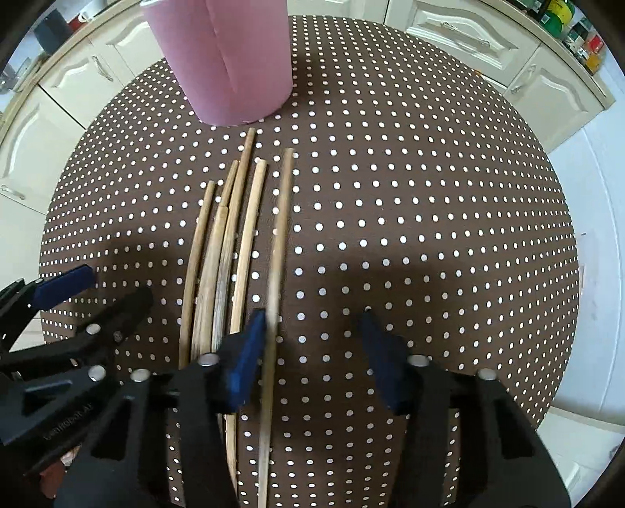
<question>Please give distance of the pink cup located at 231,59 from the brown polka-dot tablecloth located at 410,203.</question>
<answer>12.5 cm</answer>
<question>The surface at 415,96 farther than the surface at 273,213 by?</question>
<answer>2.1 cm</answer>
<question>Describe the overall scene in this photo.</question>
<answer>A gripper with dark fingers reaches over a round table covered in a dotted cloth, where several thin wooden sticks lie next to a cup-like container. Pale cabinets with handles and countertops surround the table, suggesting a kitchen.</answer>
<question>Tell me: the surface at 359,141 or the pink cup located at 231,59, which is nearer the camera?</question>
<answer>the pink cup located at 231,59</answer>
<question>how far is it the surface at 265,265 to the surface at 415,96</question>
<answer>16.8 cm</answer>
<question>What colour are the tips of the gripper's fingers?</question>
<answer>The tips of the gripper's fingers are blue.</answer>
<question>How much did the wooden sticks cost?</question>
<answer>The photo can't show what the wooden sticks cost, so I can't tell.</answer>
